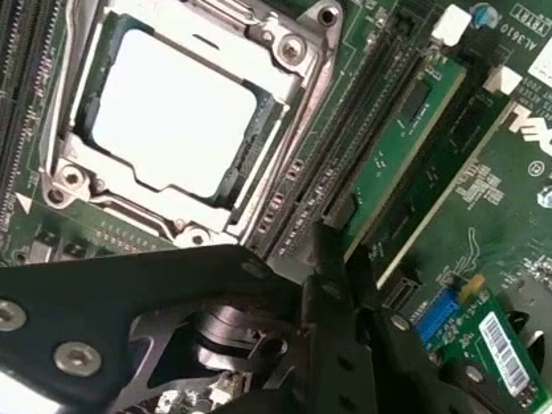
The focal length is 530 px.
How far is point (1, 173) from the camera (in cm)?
18.0
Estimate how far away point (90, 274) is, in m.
0.09
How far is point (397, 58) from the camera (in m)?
0.15
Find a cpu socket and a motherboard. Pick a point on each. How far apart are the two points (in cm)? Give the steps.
Cpu socket: at (192, 89), depth ~ 15.7 cm
Motherboard: at (483, 183), depth ~ 17.4 cm
Gap across the image ~ 9.7 cm
Depth gap = 17.4 - 15.7 = 1.7 cm
Straight-line distance = sqrt(gap across the image**2 + depth gap**2) = sqrt(9.7**2 + 1.7**2) = 9.8 cm
